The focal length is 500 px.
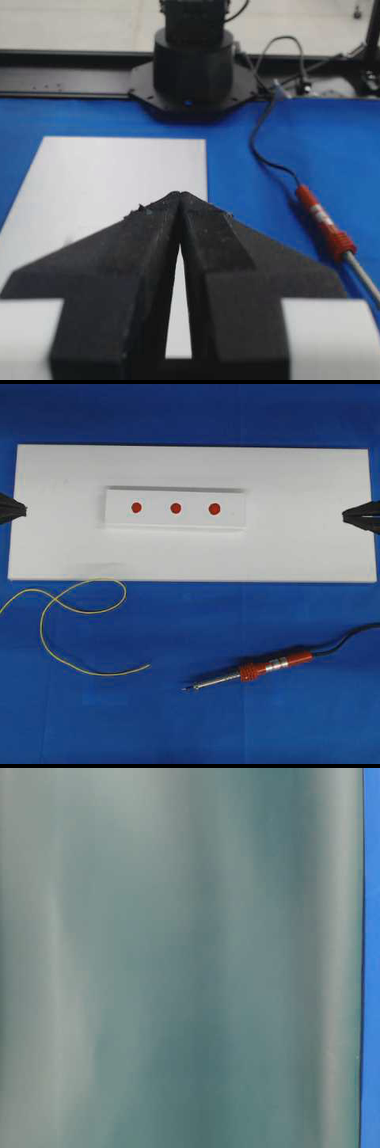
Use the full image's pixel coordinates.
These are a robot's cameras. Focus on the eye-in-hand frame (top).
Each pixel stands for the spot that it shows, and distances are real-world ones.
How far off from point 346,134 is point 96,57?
0.41m

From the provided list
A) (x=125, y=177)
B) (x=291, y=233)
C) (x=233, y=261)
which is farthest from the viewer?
(x=125, y=177)

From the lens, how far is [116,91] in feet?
2.46

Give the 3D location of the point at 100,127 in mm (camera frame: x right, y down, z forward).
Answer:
(-122, -86, 682)

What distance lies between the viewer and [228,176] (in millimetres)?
599

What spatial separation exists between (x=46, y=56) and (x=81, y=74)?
0.240 ft

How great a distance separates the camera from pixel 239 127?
0.69m

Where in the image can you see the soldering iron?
(328, 233)

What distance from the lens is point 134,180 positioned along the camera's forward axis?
58.5cm

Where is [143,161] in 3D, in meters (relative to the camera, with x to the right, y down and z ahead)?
(-0.058, -0.036, 0.618)

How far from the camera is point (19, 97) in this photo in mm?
741

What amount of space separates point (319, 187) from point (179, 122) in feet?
0.71

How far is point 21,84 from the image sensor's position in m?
0.76

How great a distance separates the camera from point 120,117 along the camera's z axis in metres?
0.70

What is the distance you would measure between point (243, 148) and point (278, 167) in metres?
0.06

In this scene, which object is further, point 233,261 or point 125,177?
point 125,177

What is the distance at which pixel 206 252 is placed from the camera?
0.09m

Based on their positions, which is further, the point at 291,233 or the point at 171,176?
the point at 171,176
